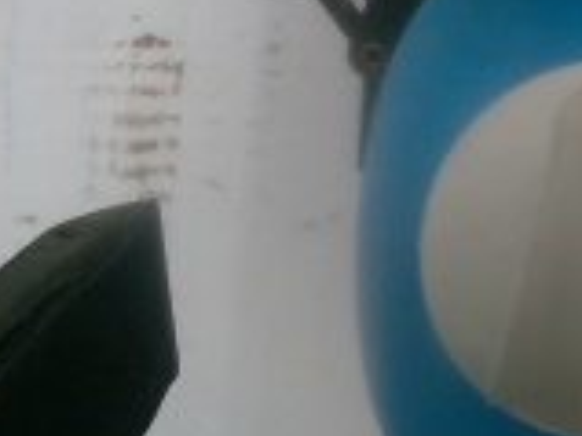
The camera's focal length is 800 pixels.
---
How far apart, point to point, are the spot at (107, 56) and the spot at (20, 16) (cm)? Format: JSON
{"answer_cm": 4.4}

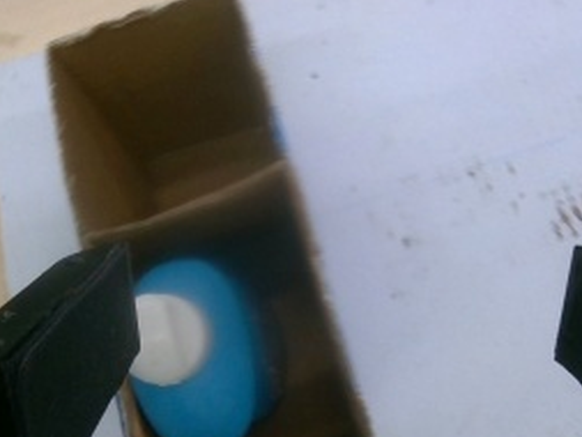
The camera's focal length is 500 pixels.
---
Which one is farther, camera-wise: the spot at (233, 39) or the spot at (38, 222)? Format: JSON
{"answer": "spot at (38, 222)"}

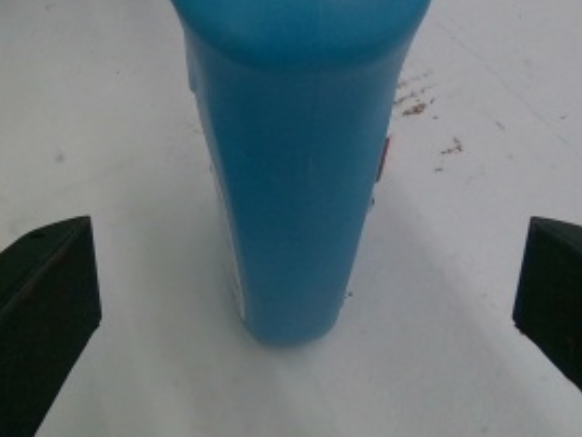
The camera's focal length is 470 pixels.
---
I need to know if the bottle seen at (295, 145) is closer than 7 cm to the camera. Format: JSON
{"answer": false}

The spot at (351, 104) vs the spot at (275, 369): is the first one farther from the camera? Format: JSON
{"answer": false}

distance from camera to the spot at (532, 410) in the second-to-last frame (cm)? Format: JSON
{"answer_cm": 35.7}

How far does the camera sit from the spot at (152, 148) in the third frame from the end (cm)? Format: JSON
{"answer_cm": 36.3}

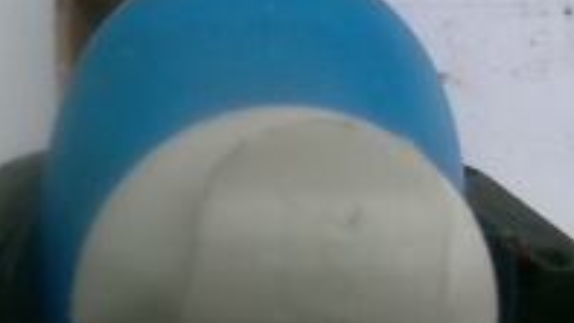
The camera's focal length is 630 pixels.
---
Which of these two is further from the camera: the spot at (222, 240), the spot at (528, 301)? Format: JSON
{"answer": "spot at (528, 301)"}

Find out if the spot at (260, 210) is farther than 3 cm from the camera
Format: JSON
{"answer": true}

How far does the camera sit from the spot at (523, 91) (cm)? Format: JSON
{"answer_cm": 37.8}

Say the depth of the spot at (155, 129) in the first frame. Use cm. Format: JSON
{"answer_cm": 36.2}

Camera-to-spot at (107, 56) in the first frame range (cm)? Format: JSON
{"answer_cm": 36.5}

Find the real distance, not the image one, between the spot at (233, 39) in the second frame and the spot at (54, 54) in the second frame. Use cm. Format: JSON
{"answer_cm": 9.5}

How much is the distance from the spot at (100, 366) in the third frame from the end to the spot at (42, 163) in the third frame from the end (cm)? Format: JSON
{"answer_cm": 36.3}

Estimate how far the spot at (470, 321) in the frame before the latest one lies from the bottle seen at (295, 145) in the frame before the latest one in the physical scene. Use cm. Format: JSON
{"answer_cm": 15.7}

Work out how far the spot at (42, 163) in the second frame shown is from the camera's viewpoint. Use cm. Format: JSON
{"answer_cm": 39.8}

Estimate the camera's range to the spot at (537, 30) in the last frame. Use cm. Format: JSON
{"answer_cm": 37.6}

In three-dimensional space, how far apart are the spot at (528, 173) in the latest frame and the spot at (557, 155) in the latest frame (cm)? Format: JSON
{"answer_cm": 1.9}

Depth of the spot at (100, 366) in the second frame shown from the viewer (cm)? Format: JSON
{"answer_cm": 8.2}

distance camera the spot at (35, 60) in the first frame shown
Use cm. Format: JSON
{"answer_cm": 37.3}

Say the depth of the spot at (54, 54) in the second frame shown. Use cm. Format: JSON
{"answer_cm": 25.0}

